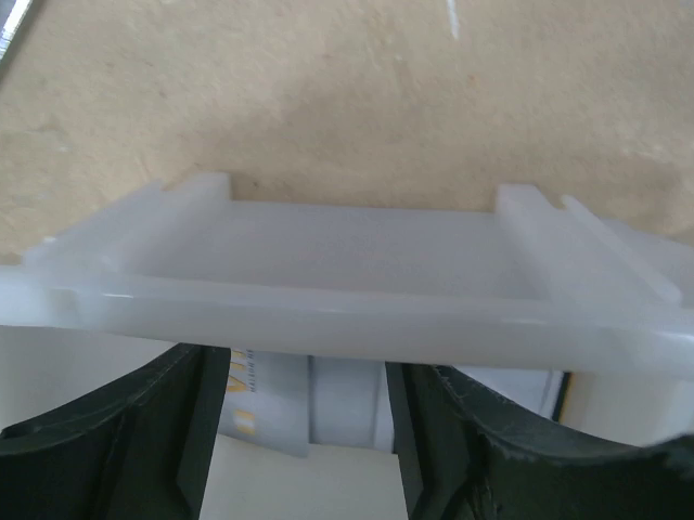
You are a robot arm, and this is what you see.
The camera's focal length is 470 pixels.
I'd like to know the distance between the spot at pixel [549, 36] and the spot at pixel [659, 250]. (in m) 0.070
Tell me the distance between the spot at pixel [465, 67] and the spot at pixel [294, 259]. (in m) 0.071
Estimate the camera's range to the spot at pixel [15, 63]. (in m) 0.142
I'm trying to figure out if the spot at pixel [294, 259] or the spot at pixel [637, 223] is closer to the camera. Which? spot at pixel [294, 259]
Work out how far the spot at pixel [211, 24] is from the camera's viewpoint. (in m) 0.132
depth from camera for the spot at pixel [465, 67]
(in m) 0.129
